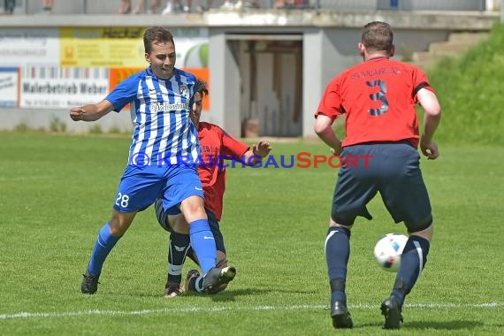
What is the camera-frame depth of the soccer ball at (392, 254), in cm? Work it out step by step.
Edges: (394, 233), (383, 269)
Real size across the line of sight ≈ 24.6 cm
Size in the image = √((394 - 383)² + (269 - 233)²) = 38 px
Focal length ≈ 2520 px
Depth = focal length × real size / size in the image = 2520 × 24.6 / 38 = 1631.4 cm
